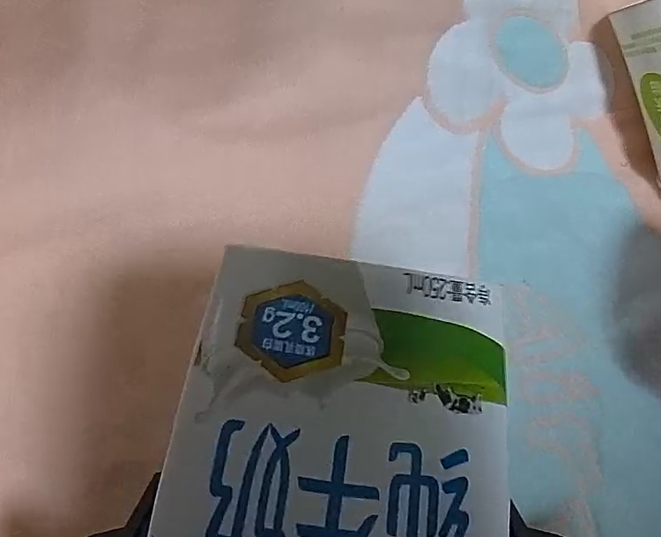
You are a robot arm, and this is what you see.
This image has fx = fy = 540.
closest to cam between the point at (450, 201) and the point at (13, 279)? Pretty sure it's the point at (13, 279).
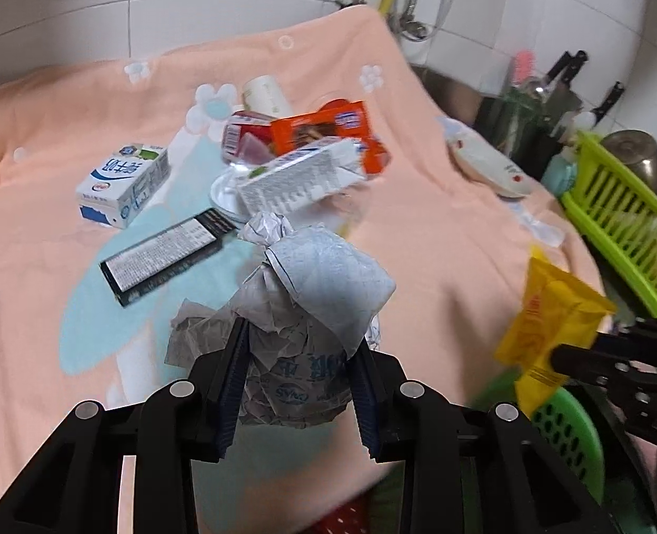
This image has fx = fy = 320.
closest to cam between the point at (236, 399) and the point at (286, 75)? Pretty sure it's the point at (236, 399).
